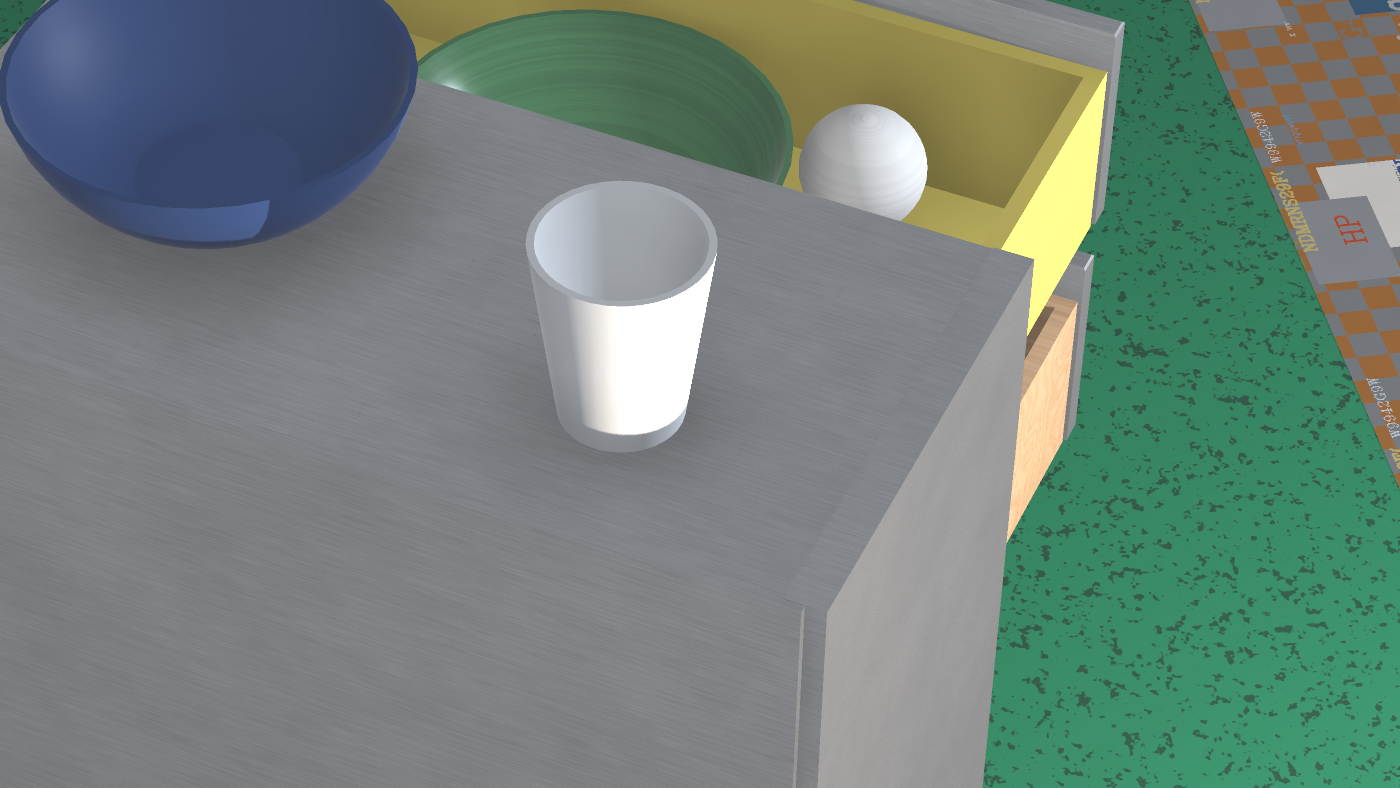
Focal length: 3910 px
Determine whether the cup near 621,345 is positioned farther from the camera than the ball near 865,161. True or false?
False.
how about the spot at pixel 700,241, is it farther than 200 cm from the camera
True or false?
False.
Distance from camera: which is greater, the spot at pixel 1398,226 or the spot at pixel 58,70?
spot at pixel 1398,226
farther from camera: the spot at pixel 847,685 than the spot at pixel 1066,71? True or false?
False.
Compute the depth of the bowl near 208,110 in camera coordinates. (Unit: cm)
159
